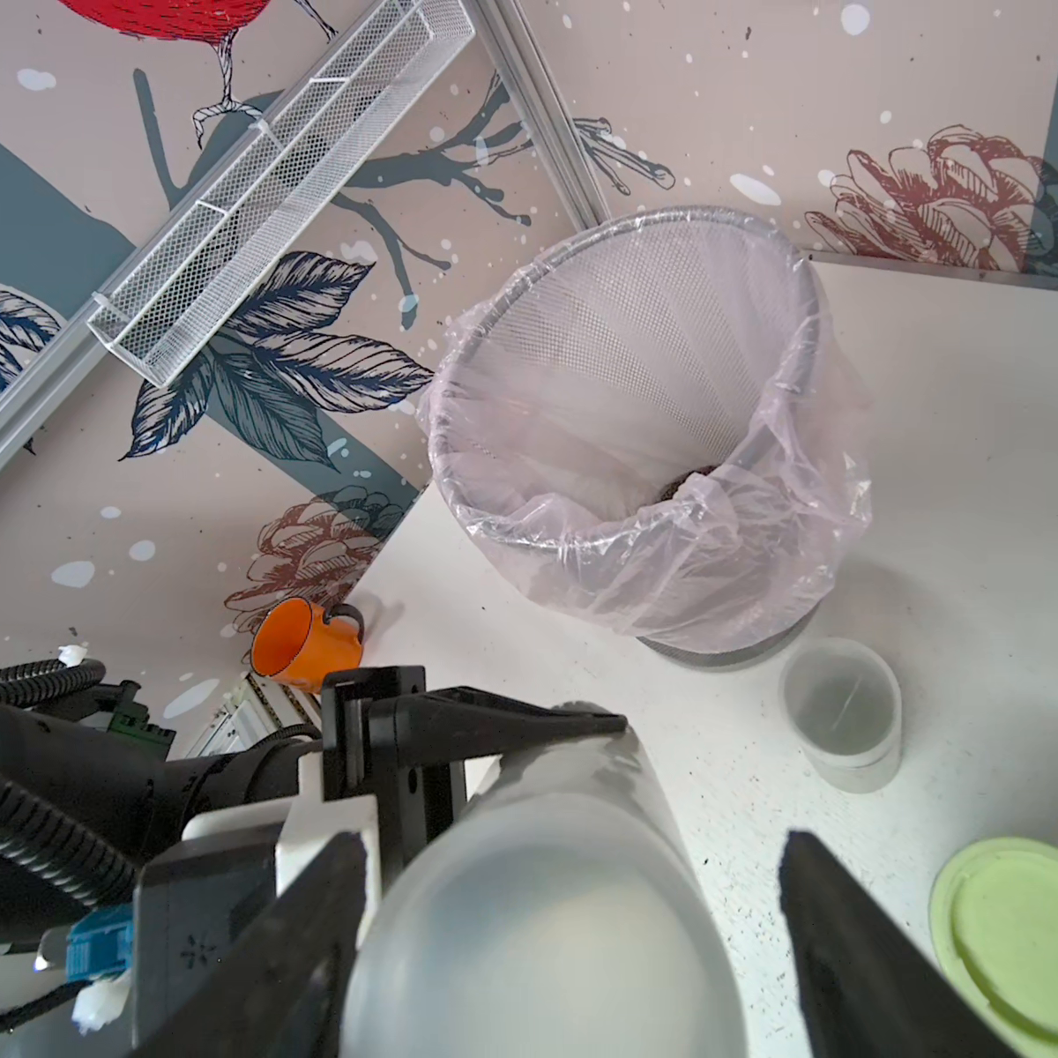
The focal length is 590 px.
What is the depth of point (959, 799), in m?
0.396
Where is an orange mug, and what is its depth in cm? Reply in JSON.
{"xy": [308, 644], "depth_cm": 63.3}
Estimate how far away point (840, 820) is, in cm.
42.1
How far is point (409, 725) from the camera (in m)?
0.198
